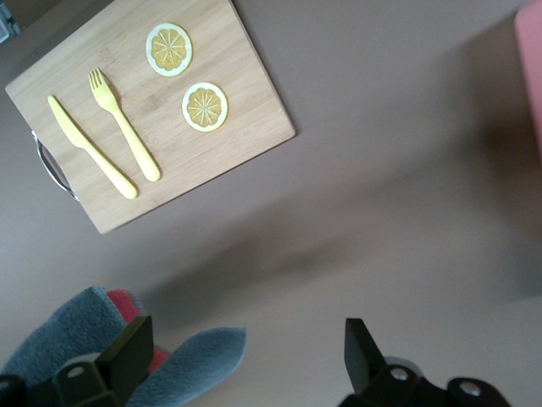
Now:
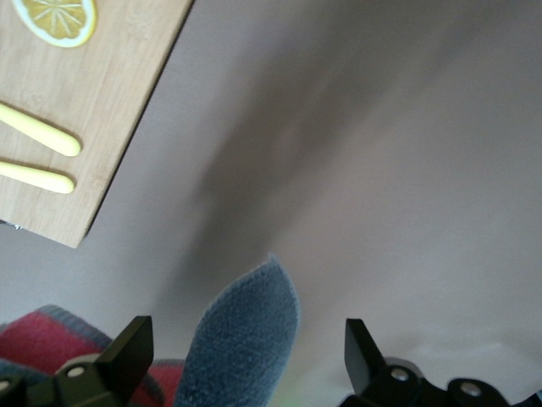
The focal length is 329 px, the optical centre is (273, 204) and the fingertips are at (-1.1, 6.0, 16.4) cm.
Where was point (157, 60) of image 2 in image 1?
[238, 162]
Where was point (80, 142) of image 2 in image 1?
[160, 176]
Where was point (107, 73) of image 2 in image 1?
[206, 152]
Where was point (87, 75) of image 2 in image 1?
[194, 146]
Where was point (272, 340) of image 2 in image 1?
[220, 365]
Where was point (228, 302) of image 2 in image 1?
[213, 335]
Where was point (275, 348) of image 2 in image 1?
[219, 371]
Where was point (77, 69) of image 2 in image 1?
[190, 140]
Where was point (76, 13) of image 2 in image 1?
[212, 117]
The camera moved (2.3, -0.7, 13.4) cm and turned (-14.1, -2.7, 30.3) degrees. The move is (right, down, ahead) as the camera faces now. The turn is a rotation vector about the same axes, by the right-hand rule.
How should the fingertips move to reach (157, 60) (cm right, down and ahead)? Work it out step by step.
Match in image 1: (238, 162)
Lens distortion: small
Corrected for the turn = (238, 162) rotated by (14.1, 2.7, -30.3) degrees = (213, 101)
Shift in x = 213 - 157 = 56 px
Pixels from centre = 213 - 273 = -60 px
Depth = (focal length * move right - pixels from centre * move ahead) / shift = (329 * 2.3 - (-60) * 13.4) / 56 = (756.7 - (-804)) / 56 = 1560.7 / 56 = 27.9 cm
Right of the camera: about -9.9 cm
Down from the camera: about -12.4 cm
From the fingertips = (right, down, depth) - fingertips = (-9.9, -12.4, 27.9) - (-1.1, 6.0, 16.4) = (-8.8, -18.4, 11.5) cm
Between the fingers? no
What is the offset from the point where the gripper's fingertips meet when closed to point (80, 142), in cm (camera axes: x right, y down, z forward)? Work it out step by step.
Match in image 1: (160, 176)
Lens distortion: small
Corrected for the turn = (160, 176) rotated by (14.1, 2.7, -30.3) degrees = (154, 155)
Shift in x = 154 - 80 = 74 px
Pixels from centre = 154 - 273 = -119 px
Depth = (focal length * move right - pixels from centre * move ahead) / shift = (329 * 2.3 - (-119) * 13.4) / 74 = (756.7 - (-1594.6)) / 74 = 2351.3 / 74 = 31.8 cm
Right of the camera: about -18.8 cm
Down from the camera: about -6.1 cm
From the fingertips = (right, down, depth) - fingertips = (-18.8, -6.1, 31.8) - (-1.1, 6.0, 16.4) = (-17.7, -12.1, 15.4) cm
Between the fingers? no
